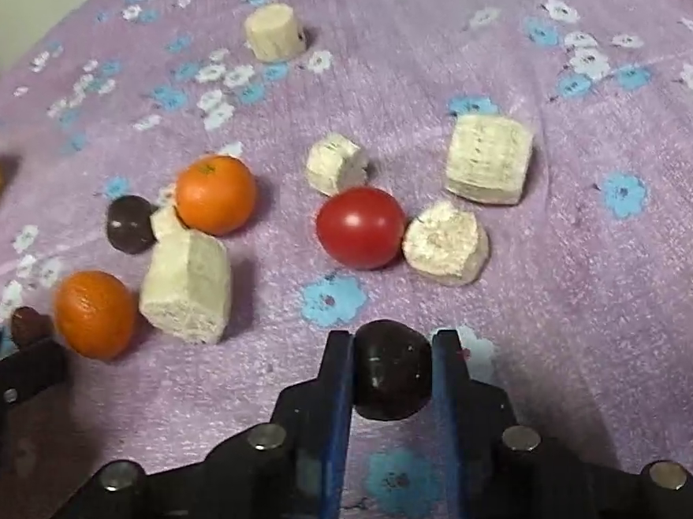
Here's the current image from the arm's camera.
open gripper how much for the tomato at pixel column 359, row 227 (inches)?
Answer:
I'd put it at 1.3 in.
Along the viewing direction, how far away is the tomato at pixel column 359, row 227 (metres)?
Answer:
0.161 m.
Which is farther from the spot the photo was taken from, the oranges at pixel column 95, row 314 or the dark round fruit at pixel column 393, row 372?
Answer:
I'd go with the oranges.
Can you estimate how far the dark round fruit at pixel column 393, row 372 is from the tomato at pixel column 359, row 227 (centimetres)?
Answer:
Estimated: 6.0 cm.
